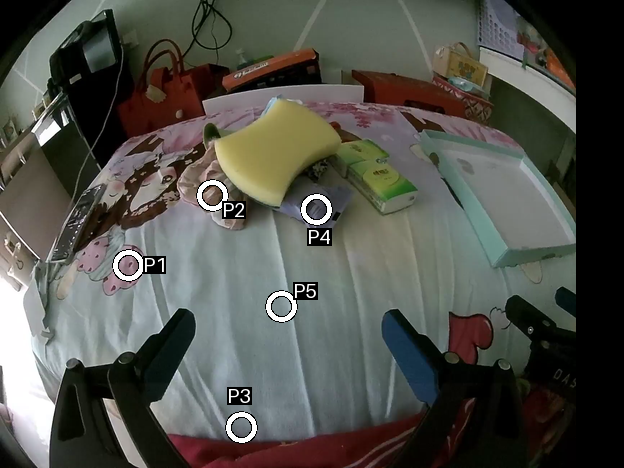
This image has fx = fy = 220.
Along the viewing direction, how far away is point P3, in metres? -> 0.105 metres.
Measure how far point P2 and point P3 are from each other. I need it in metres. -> 0.188 metres.
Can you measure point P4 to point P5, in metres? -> 0.080 metres.
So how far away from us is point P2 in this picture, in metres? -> 0.191 metres.
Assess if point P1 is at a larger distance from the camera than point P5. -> Yes.
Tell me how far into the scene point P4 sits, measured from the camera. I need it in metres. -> 0.173 metres.
